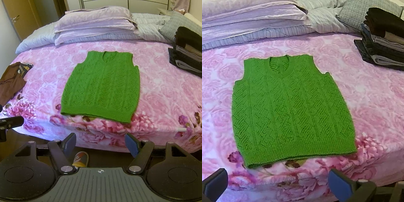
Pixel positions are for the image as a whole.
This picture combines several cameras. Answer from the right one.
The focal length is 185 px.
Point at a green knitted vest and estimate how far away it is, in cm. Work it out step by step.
Pixel: (291, 111)
Edge pixels: (231, 116), (344, 99)
Apparent span = sqrt((344 - 231)^2 + (116 - 99)^2) = 114 px
Real span ≈ 41.5 cm
Distance from the camera = focal length * real span / apparent span = 185 * 41.5 / 114 = 67.3 cm
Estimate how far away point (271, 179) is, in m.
0.512
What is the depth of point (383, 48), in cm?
77.2
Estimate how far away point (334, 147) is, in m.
0.547
